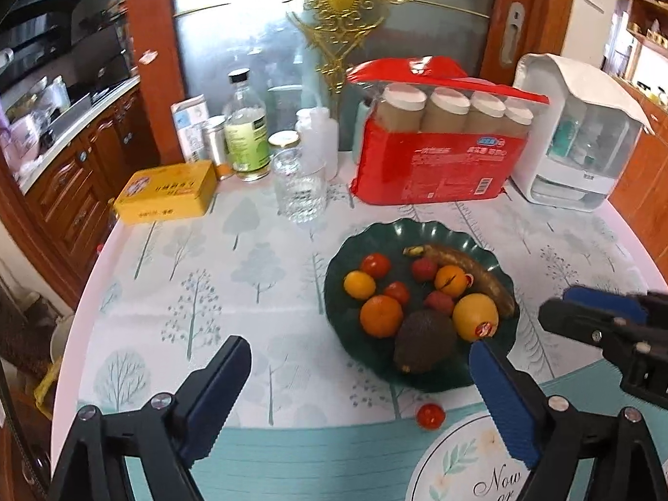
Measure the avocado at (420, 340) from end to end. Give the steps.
Physical size ≈ 6.0 cm
Endpoints: (395, 339), (456, 343)
Size in pixels = √((456 - 395)² + (343 - 339)²) = 61 px
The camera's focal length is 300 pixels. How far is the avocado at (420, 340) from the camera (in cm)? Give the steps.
Depth = focal length · physical size / size in pixels = 300 · 6.0 / 61 = 29.5 cm
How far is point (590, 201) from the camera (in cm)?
51.4
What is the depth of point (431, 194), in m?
0.473
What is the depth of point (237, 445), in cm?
23.9
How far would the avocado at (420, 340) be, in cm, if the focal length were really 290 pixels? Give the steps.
Depth = focal length · physical size / size in pixels = 290 · 6.0 / 61 = 28.5 cm
